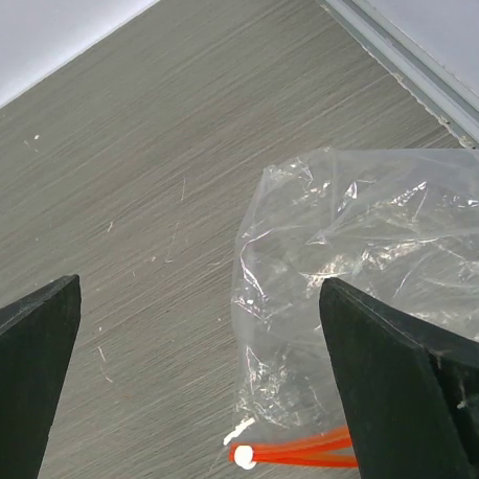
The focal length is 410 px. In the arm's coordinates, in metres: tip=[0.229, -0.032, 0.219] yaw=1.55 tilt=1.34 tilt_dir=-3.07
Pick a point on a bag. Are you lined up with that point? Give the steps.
Bag: pixel (378, 265)
Where the gripper would land, going straight down: (298, 366)
Gap right in the picture ≈ 0.072 m
Gap up in the picture ≈ 0.077 m
Picture right, in the arm's axes = (cos(yaw), sin(yaw)) = (cos(1.55), sin(1.55)) = (0.021, 1.000)
Picture up, in the arm's axes = (-sin(yaw), cos(yaw)) = (-1.000, 0.021)
Move = gap right · picture right + gap up · picture up = 0.072 · (0.021, 1.000) + 0.077 · (-1.000, 0.021) = (-0.075, 0.074) m
Target = tip + move = (0.229, -0.032) + (-0.075, 0.074) = (0.154, 0.042) m
Distance to move = √((-0.075)² + 0.074²) = 0.105 m
Lined up (within 0.02 m)? 0.105 ≥ 0.02, so no
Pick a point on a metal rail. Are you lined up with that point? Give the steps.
Metal rail: pixel (419, 69)
Where the gripper would land, going straight down: (298, 366)
Gap right in the picture ≈ 0.142 m
Gap up in the picture ≈ 0.265 m
Picture right, in the arm's axes = (cos(yaw), sin(yaw)) = (cos(1.55), sin(1.55)) = (0.021, 1.000)
Picture up, in the arm's axes = (-sin(yaw), cos(yaw)) = (-1.000, 0.021)
Move = gap right · picture right + gap up · picture up = 0.142 · (0.021, 1.000) + 0.265 · (-1.000, 0.021) = (-0.262, 0.148) m
Target = tip + move = (0.229, -0.032) + (-0.262, 0.148) = (-0.033, 0.116) m
Distance to move = √((-0.262)² + 0.148²) = 0.301 m
Lined up (within 0.02 m)? 0.301 ≥ 0.02, so no
